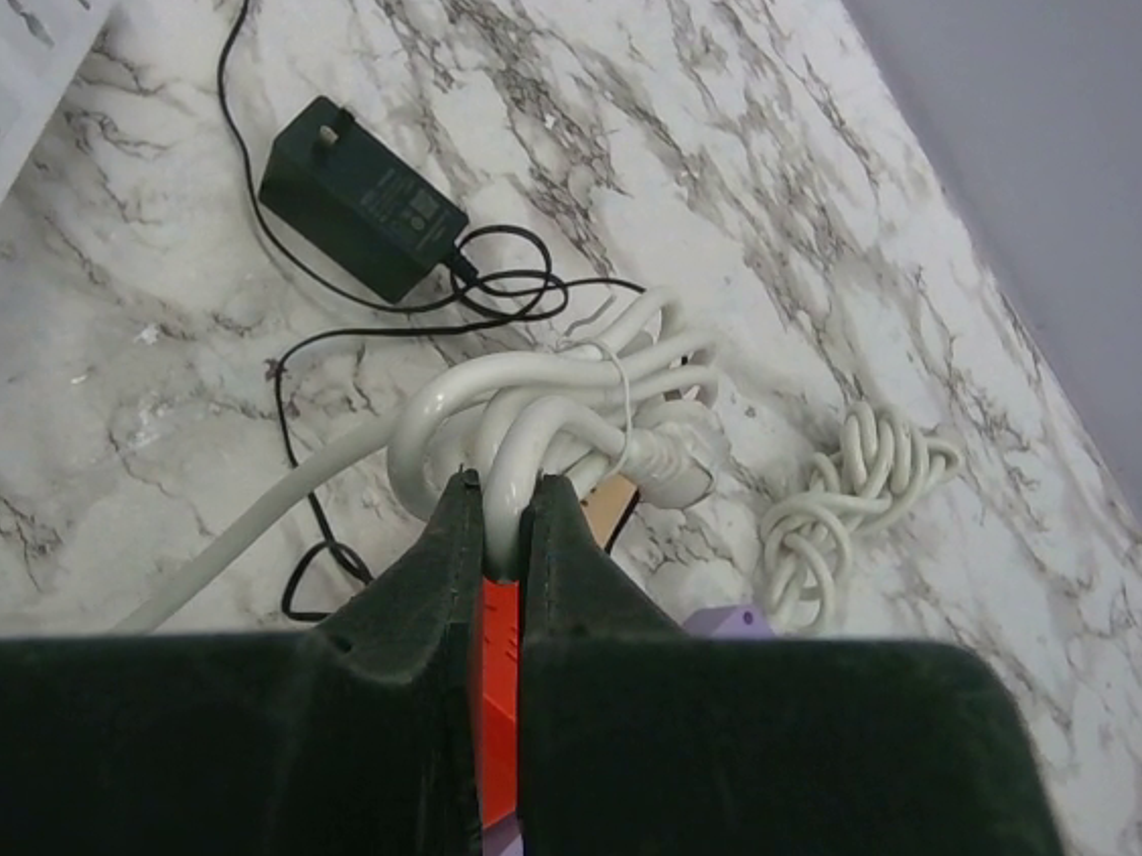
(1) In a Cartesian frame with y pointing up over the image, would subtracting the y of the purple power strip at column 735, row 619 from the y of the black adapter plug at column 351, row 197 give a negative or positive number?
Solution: Positive
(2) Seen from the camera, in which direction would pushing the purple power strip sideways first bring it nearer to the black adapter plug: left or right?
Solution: Left
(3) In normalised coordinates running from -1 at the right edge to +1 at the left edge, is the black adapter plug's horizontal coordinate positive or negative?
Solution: Positive
